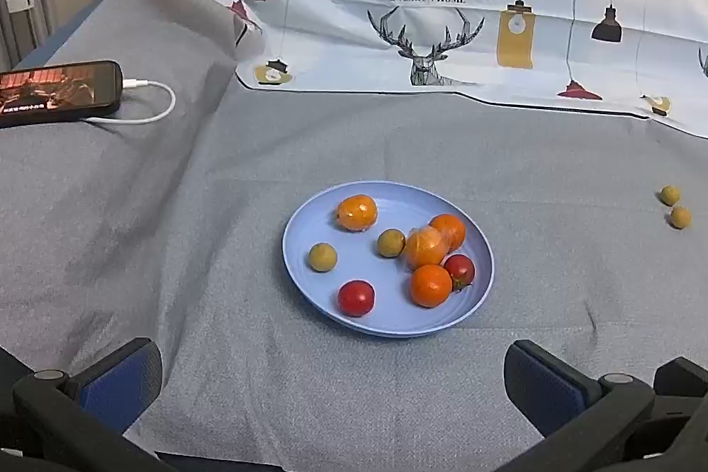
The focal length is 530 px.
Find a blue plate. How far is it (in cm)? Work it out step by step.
Pixel: (408, 208)
Opposite edges: (286, 225), (488, 292)
Span in the image = sqrt((488 - 286)^2 + (292 - 225)^2) = 213 px
Actual span: about 19.9 cm
Distance = focal length * actual span / span in the image = 530 * 19.9 / 213 = 49.5 cm
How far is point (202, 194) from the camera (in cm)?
55.5
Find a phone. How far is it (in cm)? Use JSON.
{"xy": [74, 89], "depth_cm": 39.2}
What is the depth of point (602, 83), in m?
0.791
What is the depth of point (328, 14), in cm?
78.7
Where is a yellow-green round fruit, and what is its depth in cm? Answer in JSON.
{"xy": [322, 256], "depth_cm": 47.8}
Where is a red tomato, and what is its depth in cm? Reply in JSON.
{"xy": [357, 298], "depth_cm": 44.0}
